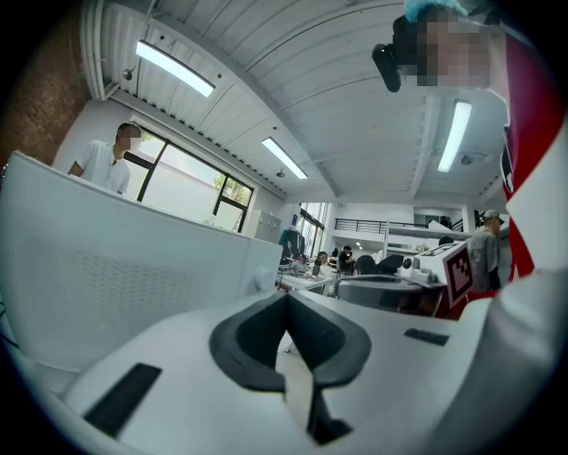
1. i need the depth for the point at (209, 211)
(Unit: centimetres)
approximately 310.5 centimetres
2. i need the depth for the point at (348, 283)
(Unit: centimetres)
approximately 15.1 centimetres
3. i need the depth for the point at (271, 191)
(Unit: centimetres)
approximately 422.9 centimetres
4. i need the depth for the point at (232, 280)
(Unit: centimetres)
approximately 21.8 centimetres
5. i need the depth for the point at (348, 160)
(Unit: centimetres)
approximately 232.7 centimetres
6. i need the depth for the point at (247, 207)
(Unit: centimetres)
approximately 394.9 centimetres
